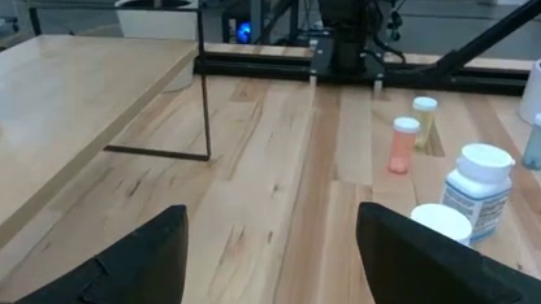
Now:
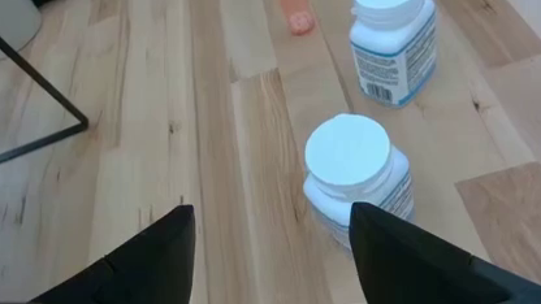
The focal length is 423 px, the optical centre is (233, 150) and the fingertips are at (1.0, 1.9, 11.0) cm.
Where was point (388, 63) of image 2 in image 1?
[468, 204]
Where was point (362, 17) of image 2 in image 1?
[462, 166]
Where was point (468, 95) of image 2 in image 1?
[515, 258]
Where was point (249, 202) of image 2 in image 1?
[325, 254]
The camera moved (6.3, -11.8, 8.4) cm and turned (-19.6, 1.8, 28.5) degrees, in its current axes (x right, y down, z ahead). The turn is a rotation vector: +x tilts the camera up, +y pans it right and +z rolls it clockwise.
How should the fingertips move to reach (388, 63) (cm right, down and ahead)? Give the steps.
Match in image 1: (468, 204)
Lens distortion: small
Corrected for the turn = (468, 204) rotated by (19.6, -1.8, -28.5) degrees = (426, -59)
Disparity in y = -59 - 63 = -122 px
Pixels from centre = -59 - 150 = -209 px
Depth = (focal length * move down - pixels from centre * move ahead) / disparity = (423 * (-11.8) - (-209) * 8.4) / (-122) = (-4991.4 - (-1755.6)) / (-122) = -3235.8 / (-122) = 26.5 cm
Right of the camera = (x - centre x) * depth / focal length = (388 - 233) * 26.5 / 423 = 9.7 cm
Down from the camera = (y - centre y) * depth / focal length = (63 - 150) * 26.5 / 423 = -5.5 cm
Offset = (right, down, depth) - fingertips = (9.7, -5.5, 26.5) - (1.0, 1.9, 11.0) = (8.7, -7.4, 15.5) cm
Would the fingertips close on that exact spot? no
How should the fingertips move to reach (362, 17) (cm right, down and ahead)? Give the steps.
Match in image 1: (462, 166)
Lens distortion: small
Corrected for the turn = (462, 166) rotated by (19.6, -1.8, -28.5) degrees = (407, -96)
Disparity in y = -96 - 17 = -113 px
Pixels from centre = -96 - 150 = -246 px
Depth = (focal length * move down - pixels from centre * move ahead) / disparity = (423 * (-11.8) - (-246) * 8.4) / (-113) = (-4991.4 - (-2066.4)) / (-113) = -2925 / (-113) = 25.9 cm
Right of the camera = (x - centre x) * depth / focal length = (362 - 233) * 25.9 / 423 = 7.9 cm
Down from the camera = (y - centre y) * depth / focal length = (17 - 150) * 25.9 / 423 = -8.1 cm
Offset = (right, down, depth) - fingertips = (7.9, -8.1, 25.9) - (1.0, 1.9, 11.0) = (6.9, -10.0, 14.9) cm
Would the fingertips close on that exact spot? no
